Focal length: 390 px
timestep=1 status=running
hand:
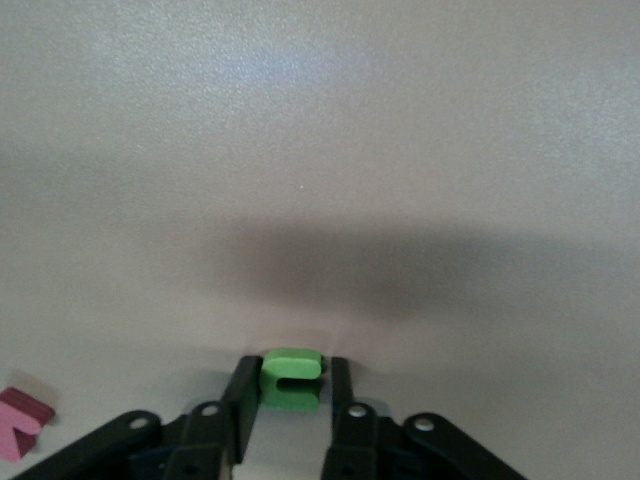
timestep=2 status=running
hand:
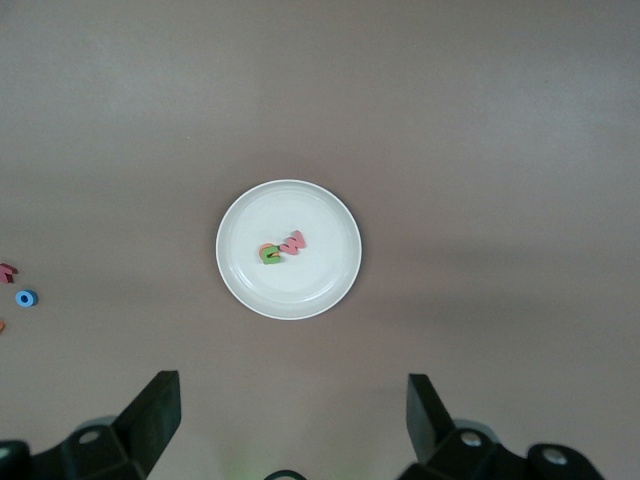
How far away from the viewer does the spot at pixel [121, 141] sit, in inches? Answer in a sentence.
Its depth is about 20.3 in.
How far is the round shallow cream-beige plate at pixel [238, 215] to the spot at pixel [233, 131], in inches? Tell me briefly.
About 4.4 in.
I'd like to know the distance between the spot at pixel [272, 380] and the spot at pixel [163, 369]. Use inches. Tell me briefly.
About 6.7 in apart.
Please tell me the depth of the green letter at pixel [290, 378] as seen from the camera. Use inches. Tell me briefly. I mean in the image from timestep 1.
6.2 in.
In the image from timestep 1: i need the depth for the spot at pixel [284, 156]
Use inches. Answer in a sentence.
That's 5.5 in.
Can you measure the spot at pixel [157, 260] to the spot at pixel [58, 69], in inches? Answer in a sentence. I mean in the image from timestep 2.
The distance is about 10.9 in.
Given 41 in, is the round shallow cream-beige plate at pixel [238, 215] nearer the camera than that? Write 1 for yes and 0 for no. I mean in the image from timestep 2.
1
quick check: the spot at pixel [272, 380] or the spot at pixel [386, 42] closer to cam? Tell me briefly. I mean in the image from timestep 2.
Closer: the spot at pixel [386, 42]
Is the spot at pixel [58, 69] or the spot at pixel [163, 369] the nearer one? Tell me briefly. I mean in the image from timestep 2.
Closer: the spot at pixel [58, 69]
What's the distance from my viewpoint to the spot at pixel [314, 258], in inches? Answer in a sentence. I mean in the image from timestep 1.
It's about 5.8 in away.
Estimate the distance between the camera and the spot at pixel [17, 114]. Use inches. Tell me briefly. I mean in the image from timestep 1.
5.4 in from the camera.
